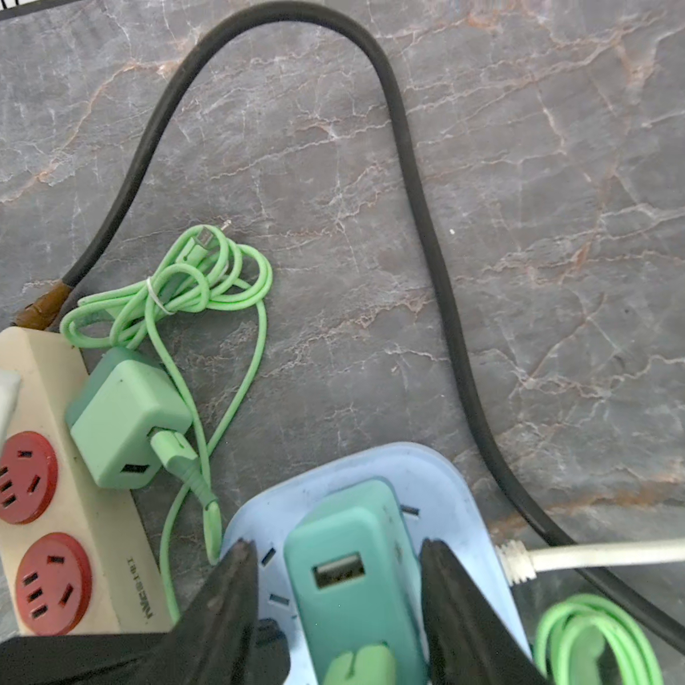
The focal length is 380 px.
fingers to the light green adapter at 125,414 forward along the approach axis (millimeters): 66
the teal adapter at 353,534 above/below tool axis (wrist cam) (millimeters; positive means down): -9
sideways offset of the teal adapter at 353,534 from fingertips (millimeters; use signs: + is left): -3
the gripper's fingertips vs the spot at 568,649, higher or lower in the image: higher
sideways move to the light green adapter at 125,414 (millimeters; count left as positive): 88
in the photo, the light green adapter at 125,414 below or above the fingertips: above
